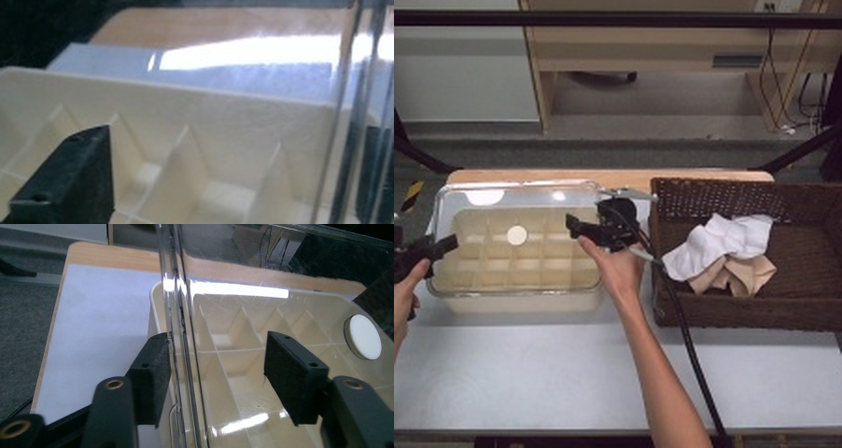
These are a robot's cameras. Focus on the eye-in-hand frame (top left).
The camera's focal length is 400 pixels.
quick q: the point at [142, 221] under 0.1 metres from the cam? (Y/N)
N
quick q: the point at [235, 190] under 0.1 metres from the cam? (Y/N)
N
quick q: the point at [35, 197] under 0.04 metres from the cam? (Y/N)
N
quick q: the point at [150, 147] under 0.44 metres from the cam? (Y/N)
Y
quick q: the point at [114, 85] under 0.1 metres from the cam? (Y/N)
N
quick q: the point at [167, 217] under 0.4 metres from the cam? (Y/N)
Y
